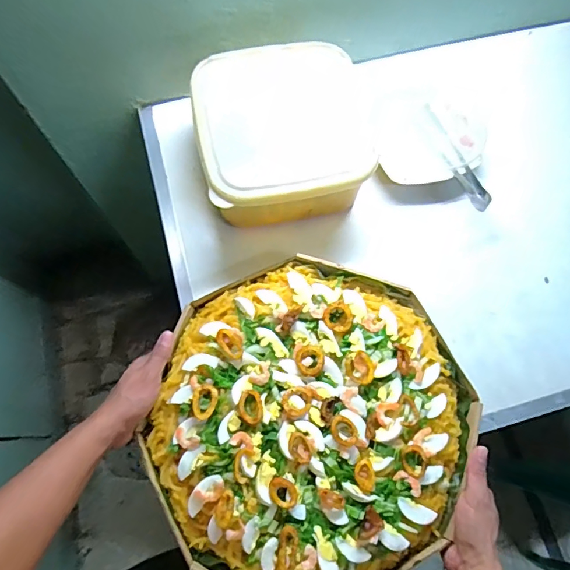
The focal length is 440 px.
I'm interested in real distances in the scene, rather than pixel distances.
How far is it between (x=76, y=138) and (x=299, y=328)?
0.450 m

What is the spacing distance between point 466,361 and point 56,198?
1029 millimetres

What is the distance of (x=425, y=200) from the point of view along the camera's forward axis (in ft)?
2.044

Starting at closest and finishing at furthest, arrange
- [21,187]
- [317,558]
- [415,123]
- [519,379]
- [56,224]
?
[317,558], [519,379], [415,123], [21,187], [56,224]

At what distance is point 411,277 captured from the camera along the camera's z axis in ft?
2.018

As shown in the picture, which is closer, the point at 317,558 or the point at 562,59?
the point at 317,558

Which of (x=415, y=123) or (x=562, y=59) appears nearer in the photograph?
(x=415, y=123)

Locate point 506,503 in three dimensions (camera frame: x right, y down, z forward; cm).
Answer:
(57.2, 56.4, 114.6)

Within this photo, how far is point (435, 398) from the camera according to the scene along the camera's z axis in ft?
1.680

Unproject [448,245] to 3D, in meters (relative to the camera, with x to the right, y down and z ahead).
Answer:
(0.225, -0.054, 0.613)

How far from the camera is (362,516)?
0.459 metres

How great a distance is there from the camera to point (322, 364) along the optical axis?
502 mm

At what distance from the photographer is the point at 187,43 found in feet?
1.898

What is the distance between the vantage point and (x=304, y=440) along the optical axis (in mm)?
479

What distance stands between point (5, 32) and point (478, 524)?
0.727m

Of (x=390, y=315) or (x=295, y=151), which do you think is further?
(x=295, y=151)

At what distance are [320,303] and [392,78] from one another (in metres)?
0.386

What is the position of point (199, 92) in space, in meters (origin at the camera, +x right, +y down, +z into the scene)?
(-0.105, -0.237, 0.547)

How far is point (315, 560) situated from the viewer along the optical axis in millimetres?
443

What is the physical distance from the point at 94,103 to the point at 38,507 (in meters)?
0.519

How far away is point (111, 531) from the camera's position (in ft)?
3.850

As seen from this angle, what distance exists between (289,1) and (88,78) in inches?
11.20

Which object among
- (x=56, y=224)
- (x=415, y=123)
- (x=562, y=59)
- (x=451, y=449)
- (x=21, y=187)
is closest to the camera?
(x=451, y=449)
